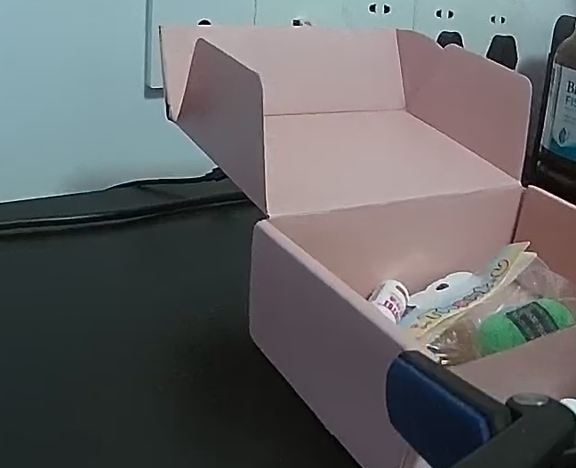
### The spot at (182,433) vs the spot at (106,30), which is nearer the lens? Answer in a sentence.
Of the spot at (106,30) and the spot at (182,433), the one nearer the lens is the spot at (182,433).

### Give me the direct distance from the spot at (390,141) to the spot at (230,1). In cm, please. Answer in a sentence.
In the real scene, the spot at (390,141) and the spot at (230,1) are separated by 18.2 centimeters, point to point.

### From where this photo was taken, how far away is the spot at (69,84) (cm)? Answer in a sentence.
As far as I can tell, the spot at (69,84) is 43.4 centimeters from the camera.

### Which one is more in the foreground, the spot at (424,375) or the spot at (230,1)? Answer in a sentence.
In the depth comparison of the spot at (424,375) and the spot at (230,1), the closer one is the spot at (424,375).

### Report the depth value at the spot at (52,61). In cm, please. Answer in a sentence.
The z-distance from the camera to the spot at (52,61) is 42.3 centimeters.

### How far would I have to move to get from the spot at (69,84) to the spot at (106,30) in a straight line (cm)? Answer in a sentence.
Taking depth into account, the spot at (69,84) and the spot at (106,30) are 4.6 centimeters apart.

### How much distance lies between the spot at (424,375) and the spot at (52,61), point to point (cm)? Reply in plain English.
Straight-line distance, the spot at (424,375) to the spot at (52,61): 38.0 centimeters.

